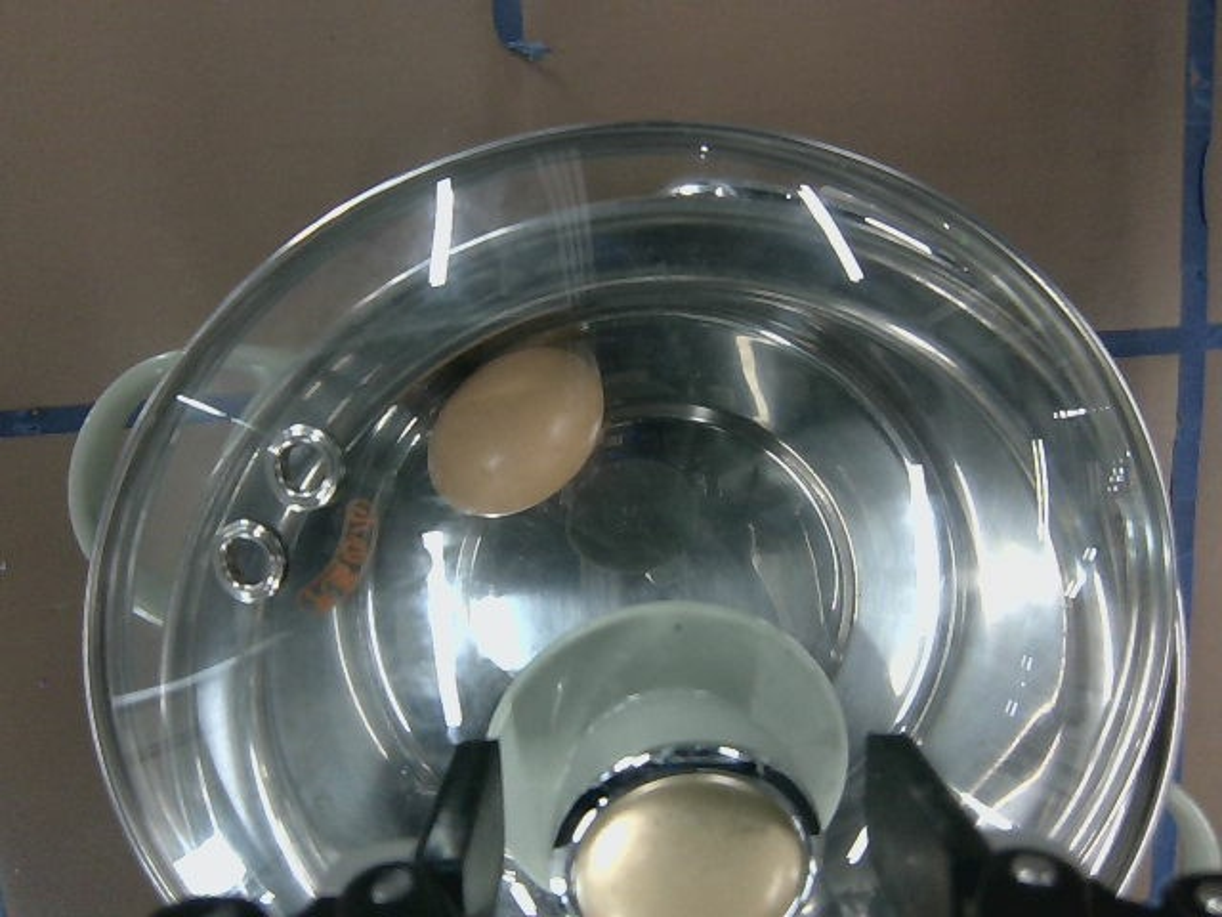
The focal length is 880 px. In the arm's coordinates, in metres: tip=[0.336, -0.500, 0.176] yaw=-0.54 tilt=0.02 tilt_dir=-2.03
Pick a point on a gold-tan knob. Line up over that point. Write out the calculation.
Gold-tan knob: at (692, 864)
Spot straight below the gripper: (682, 784)
Offset right in the picture ≈ 0.000 m
Offset up in the picture ≈ -0.004 m
Picture right, in the arm's axes = (cos(yaw), sin(yaw)) = (cos(-0.54), sin(-0.54)) = (0.858, -0.514)
Picture up, in the arm's axes = (-sin(yaw), cos(yaw)) = (0.514, 0.858)
Move = offset right · picture right + offset up · picture up = 0.000 · (0.858, -0.514) + (-0.004) · (0.514, 0.858) = (-0.002, -0.003) m
New position = tip + move = (0.336, -0.500) + (-0.002, -0.003) = (0.334, -0.503) m
Length of the move = √((-0.002)² + (-0.003)²) = 0.004 m
Lined up already (within 0.02 m)? 0.004 < 0.02, so yes
